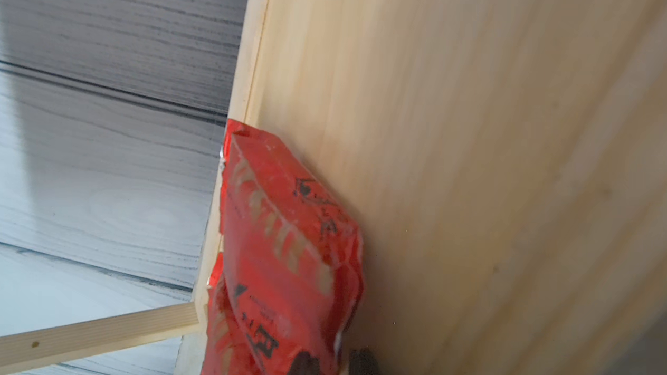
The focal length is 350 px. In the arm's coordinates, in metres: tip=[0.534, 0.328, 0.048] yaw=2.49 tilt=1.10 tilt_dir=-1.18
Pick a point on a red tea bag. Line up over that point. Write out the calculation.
Red tea bag: at (290, 246)
Where the gripper would land: (360, 349)
Error right in the picture ~ -0.005 m
Error up in the picture ~ 0.028 m
Picture right, in the arm's axes = (cos(yaw), sin(yaw)) = (cos(2.49), sin(2.49)) = (-0.795, 0.606)
Picture up, in the arm's axes = (-sin(yaw), cos(yaw)) = (-0.606, -0.795)
Move = error right * picture right + error up * picture up = -0.005 * (-0.795, 0.606) + 0.028 * (-0.606, -0.795) = (-0.013, -0.025) m
New position = tip + move = (0.534, 0.328) + (-0.013, -0.025) = (0.521, 0.303) m
Length of the move = sqrt((-0.013)**2 + (-0.025)**2) = 0.028 m
Lined up before moving (within 0.02 m)? 0.028 >= 0.02, so no
